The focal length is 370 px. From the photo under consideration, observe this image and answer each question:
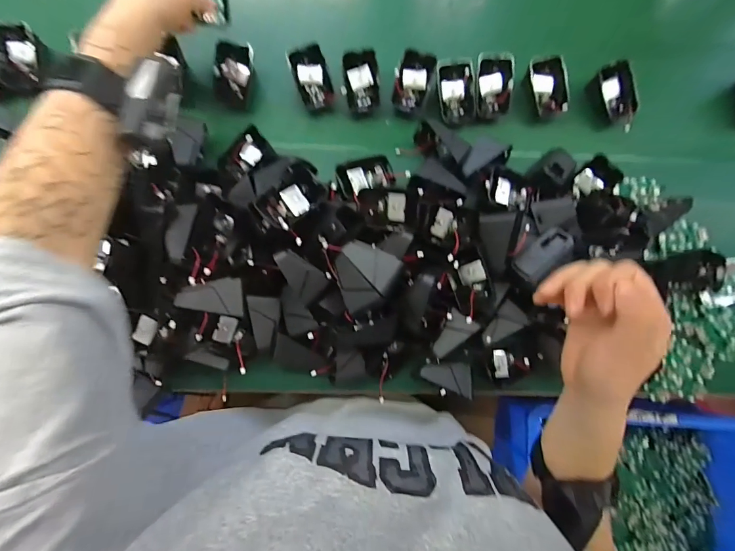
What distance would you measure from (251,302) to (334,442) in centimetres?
18.4

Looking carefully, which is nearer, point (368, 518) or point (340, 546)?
point (340, 546)

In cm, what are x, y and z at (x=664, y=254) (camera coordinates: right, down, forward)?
(37.3, -2.6, 46.8)

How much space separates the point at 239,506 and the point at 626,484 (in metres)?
0.712

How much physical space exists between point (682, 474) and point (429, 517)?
2.297 feet

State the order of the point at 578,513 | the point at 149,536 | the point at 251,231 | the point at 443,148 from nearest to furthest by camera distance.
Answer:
the point at 149,536 → the point at 578,513 → the point at 251,231 → the point at 443,148

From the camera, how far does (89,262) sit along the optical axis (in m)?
0.284

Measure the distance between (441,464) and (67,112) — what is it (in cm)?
38.2

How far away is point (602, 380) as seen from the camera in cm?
28.3

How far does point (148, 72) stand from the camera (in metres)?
0.289

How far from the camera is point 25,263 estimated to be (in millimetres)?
232

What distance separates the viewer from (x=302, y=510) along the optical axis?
230 millimetres

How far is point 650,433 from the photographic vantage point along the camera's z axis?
26.51 inches

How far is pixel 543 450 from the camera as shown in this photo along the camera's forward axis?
0.351 metres

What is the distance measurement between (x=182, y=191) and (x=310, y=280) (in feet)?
0.589

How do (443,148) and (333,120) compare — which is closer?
(443,148)

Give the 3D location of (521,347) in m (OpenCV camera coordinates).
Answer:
(0.179, 0.083, 0.433)

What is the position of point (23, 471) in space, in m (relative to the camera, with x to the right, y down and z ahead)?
(-0.151, 0.087, 0.164)

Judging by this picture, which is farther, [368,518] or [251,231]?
[251,231]

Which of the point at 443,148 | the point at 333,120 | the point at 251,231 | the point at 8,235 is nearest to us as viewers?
the point at 8,235

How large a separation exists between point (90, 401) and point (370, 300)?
0.228 metres

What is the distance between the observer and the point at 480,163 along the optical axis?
16.90 inches

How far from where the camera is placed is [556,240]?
1.285ft
